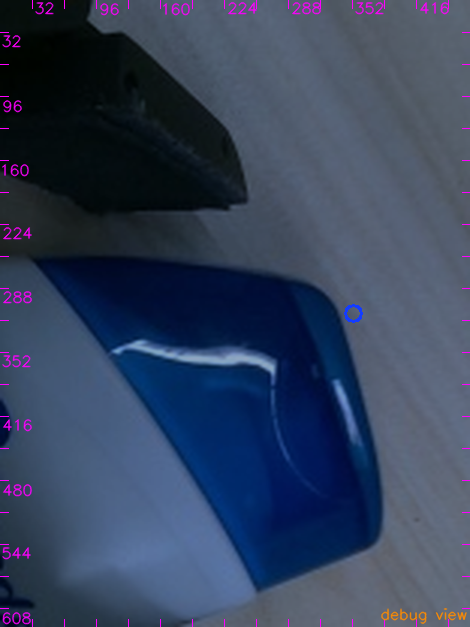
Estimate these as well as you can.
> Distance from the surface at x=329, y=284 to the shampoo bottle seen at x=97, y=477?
Somewhere around 6.1 cm.
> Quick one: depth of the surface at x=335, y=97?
Roughly 11.8 cm from the viewpoint.
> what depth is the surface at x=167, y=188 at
Approximately 8.3 cm.
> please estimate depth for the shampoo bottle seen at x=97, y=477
7.2 cm.
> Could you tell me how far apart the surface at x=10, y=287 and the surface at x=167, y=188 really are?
I'd say 2.3 cm.
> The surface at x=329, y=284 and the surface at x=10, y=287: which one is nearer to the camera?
That's the surface at x=10, y=287.
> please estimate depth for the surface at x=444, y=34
The depth is 12.2 cm.
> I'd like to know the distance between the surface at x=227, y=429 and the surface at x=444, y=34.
About 8.7 cm, straight-line.
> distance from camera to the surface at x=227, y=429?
It's roughly 8.0 cm from the lens.
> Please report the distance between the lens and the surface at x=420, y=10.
It's about 12.1 cm away.
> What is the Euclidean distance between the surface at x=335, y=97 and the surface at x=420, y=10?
Best guess: 2.3 cm.
